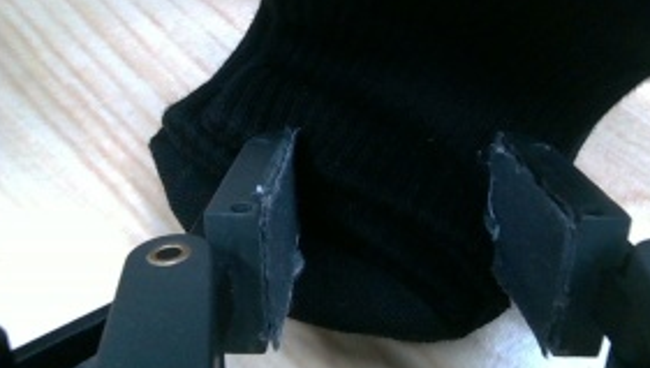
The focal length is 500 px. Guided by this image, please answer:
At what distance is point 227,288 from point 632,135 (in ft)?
0.365

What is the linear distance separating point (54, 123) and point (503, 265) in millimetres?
113

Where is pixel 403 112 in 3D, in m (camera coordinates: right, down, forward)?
(0.014, -0.013, 0.090)

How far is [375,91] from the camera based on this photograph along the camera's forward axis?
9.0 cm

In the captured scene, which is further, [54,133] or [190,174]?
[54,133]

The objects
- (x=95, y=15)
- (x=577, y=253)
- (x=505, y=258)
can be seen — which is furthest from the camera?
(x=95, y=15)

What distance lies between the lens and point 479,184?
9.2 centimetres

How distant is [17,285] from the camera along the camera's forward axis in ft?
0.367

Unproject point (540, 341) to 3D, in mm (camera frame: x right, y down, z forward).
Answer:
(33, 24, 76)

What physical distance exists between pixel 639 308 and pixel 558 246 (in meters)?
0.012

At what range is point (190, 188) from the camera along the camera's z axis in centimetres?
10.3

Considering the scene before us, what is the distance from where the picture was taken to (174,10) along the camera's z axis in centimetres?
14.9

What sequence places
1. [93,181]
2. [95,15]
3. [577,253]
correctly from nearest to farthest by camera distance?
[577,253], [93,181], [95,15]

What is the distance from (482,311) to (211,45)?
3.96 inches

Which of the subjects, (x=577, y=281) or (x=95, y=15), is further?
(x=95, y=15)

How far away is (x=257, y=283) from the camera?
0.231 feet

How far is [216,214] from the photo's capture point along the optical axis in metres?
0.069

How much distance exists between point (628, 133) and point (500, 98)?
6.2 cm

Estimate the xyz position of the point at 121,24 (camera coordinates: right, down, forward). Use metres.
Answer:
(-0.059, -0.046, 0.146)

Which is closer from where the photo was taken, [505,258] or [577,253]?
[577,253]

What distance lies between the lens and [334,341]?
0.324ft

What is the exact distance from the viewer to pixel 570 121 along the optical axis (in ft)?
0.295

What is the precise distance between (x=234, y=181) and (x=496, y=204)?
0.045 meters
